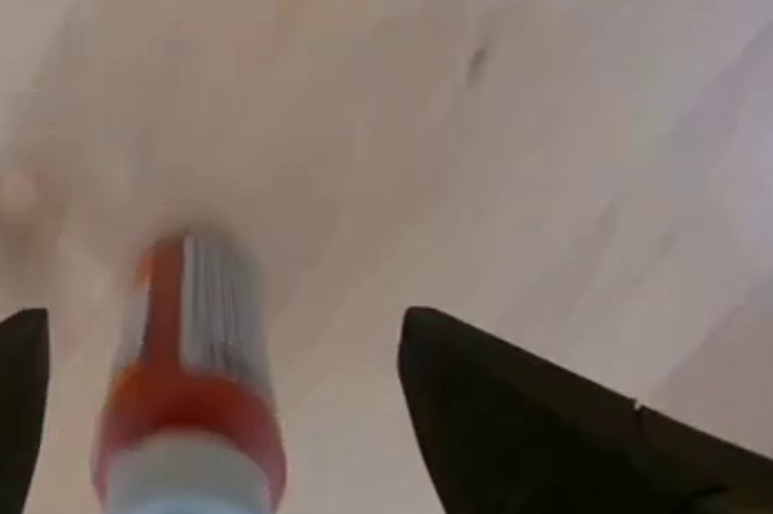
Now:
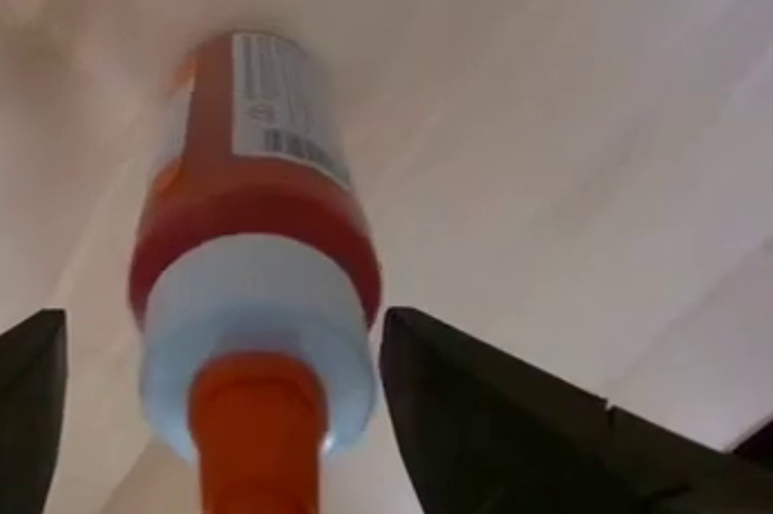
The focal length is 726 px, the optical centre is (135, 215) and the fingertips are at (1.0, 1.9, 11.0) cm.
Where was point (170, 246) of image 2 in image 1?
[127, 439]
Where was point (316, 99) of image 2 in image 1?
[245, 305]
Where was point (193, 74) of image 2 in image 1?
[150, 274]
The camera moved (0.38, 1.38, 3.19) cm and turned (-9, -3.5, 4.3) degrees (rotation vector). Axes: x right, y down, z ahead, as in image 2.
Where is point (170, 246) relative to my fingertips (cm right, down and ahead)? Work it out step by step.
Same point in image 1: (127, 439)
Lens distortion: small
Corrected for the turn = (127, 439) rotated by (9, 3.5, -4.3) degrees = (183, 318)
Parallax in y = 318 - 246 = 72 px
Pixels from centre = 318 - 215 = 103 px
Depth = (focal length * move down - pixels from centre * move ahead) / parallax = (726 * 1.38 - 103 * 3.19) / 72 = (1001.88 - 328.57) / 72 = 673.31 / 72 = 9.4 cm
Right of the camera = (x - centre x) * depth / focal length = (170 - 135) * 9.4 / 726 = 0.5 cm
Down from the camera = (y - centre y) * depth / focal length = (246 - 215) * 9.4 / 726 = 0.4 cm
Offset = (right, down, depth) - fingertips = (0.5, 0.4, 9.4) - (1.0, 1.9, 11.0) = (-0.5, -1.5, -1.6) cm
If I closed now, would that point be between the fingertips? no
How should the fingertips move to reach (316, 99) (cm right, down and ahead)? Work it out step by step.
Same point in image 1: (245, 305)
Lens distortion: small
Corrected for the turn = (245, 305) rotated by (9, 3.5, -4.3) degrees = (292, 181)
Parallax in y = 181 - 99 = 82 px
Pixels from centre = 181 - 215 = -34 px
Depth = (focal length * move down - pixels from centre * move ahead) / parallax = (726 * 1.38 - (-34) * 3.19) / 82 = (1001.88 - (-108.46)) / 82 = 1110.34 / 82 = 13.5 cm
Right of the camera = (x - centre x) * depth / focal length = (316 - 135) * 13.5 / 726 = 3.4 cm
Down from the camera = (y - centre y) * depth / focal length = (99 - 215) * 13.5 / 726 = -2.2 cm
Offset = (right, down, depth) - fingertips = (3.4, -2.2, 13.5) - (1.0, 1.9, 11.0) = (2.4, -4.1, 2.5) cm
If I closed now, would that point be between the fingertips? no
